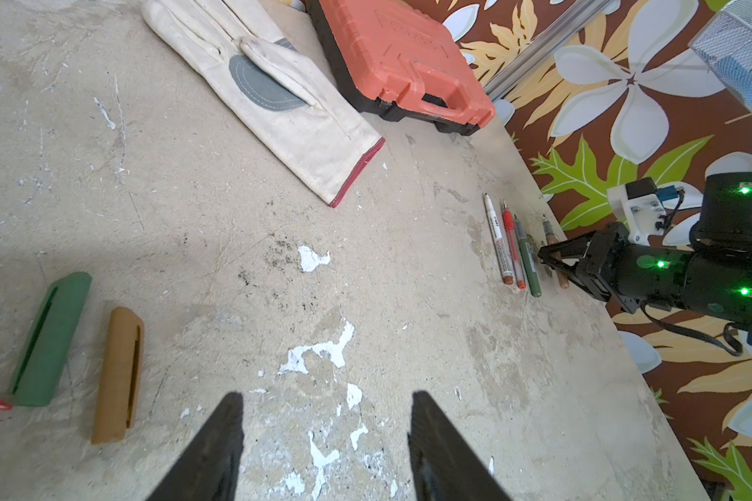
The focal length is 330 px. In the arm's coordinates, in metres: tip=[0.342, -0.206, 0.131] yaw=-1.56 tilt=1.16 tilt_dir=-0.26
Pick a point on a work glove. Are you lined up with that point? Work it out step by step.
Work glove: at (213, 21)
Spot straight below the gripper: (212, 442)
Error right in the picture ≈ -0.069 m
Error up in the picture ≈ 0.307 m
Picture right, in the arm's axes = (cos(yaw), sin(yaw)) = (cos(-1.56), sin(-1.56)) = (0.011, -1.000)
Picture up, in the arm's axes = (-sin(yaw), cos(yaw)) = (1.000, 0.011)
Move = error right × picture right + error up × picture up = -0.069 × (0.011, -1.000) + 0.307 × (1.000, 0.011) = (0.306, 0.072) m
New position = tip + move = (0.342, -0.206) + (0.306, 0.072) = (0.648, -0.134) m
Length of the move = √(0.306² + 0.072²) = 0.314 m
Lined up (within 0.02 m)? 0.314 ≥ 0.02, so no
